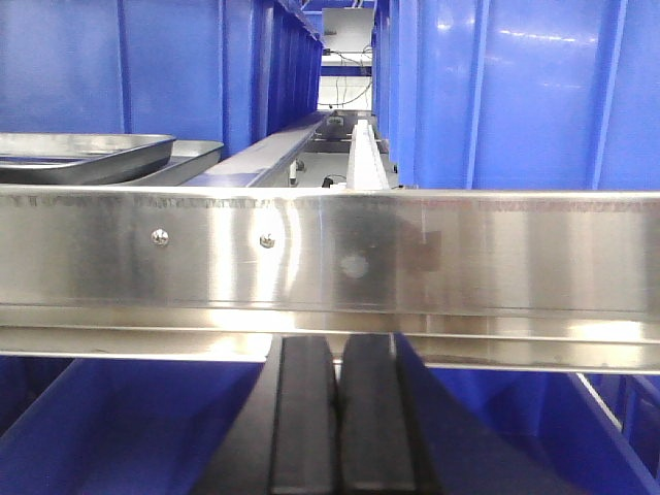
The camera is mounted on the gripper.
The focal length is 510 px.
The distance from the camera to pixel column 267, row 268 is 10.0 inches.
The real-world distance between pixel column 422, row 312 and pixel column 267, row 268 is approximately 3.1 inches.
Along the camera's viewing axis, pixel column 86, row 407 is 32.3 inches out.
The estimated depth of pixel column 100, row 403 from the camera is 33.9 inches.
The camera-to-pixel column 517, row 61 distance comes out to 10.7 inches.
